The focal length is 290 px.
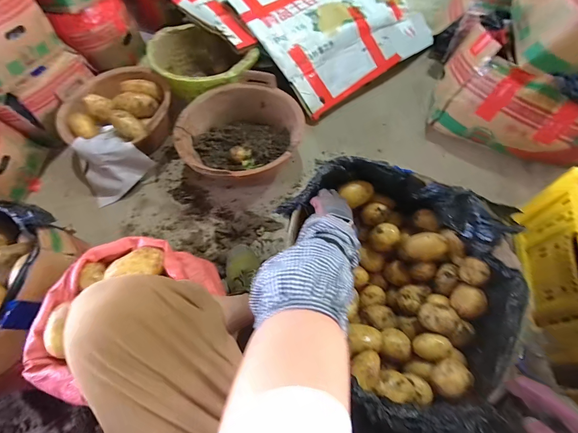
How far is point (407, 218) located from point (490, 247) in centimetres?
16.9

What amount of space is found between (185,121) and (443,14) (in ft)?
3.513

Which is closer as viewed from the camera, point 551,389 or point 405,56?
point 551,389

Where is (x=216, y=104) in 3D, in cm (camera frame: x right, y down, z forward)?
(-28.5, -44.2, 113.9)

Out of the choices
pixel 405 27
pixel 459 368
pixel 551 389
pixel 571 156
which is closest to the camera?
pixel 551 389

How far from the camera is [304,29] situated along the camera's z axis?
1.023m

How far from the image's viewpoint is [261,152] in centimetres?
90.8

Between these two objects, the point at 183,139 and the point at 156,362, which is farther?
the point at 183,139

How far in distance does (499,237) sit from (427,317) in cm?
20.3

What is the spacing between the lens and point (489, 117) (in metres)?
0.911

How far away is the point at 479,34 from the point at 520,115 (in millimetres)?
256

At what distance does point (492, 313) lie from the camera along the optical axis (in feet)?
1.834

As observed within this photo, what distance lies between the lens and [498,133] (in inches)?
36.57

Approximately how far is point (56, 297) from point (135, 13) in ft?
4.167

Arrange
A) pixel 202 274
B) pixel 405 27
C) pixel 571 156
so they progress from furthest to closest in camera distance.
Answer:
pixel 405 27, pixel 571 156, pixel 202 274

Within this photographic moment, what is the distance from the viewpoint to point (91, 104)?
37.62 inches

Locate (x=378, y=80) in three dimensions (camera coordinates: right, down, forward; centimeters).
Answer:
(34.3, -52.0, 111.1)

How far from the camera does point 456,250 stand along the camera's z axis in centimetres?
60.6

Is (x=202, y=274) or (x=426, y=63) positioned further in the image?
(x=426, y=63)

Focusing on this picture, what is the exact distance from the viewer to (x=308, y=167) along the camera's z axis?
0.957m

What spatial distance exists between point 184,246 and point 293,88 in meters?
0.653

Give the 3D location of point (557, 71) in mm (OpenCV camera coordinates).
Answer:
(654, -353, 708)

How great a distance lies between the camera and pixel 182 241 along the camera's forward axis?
856mm
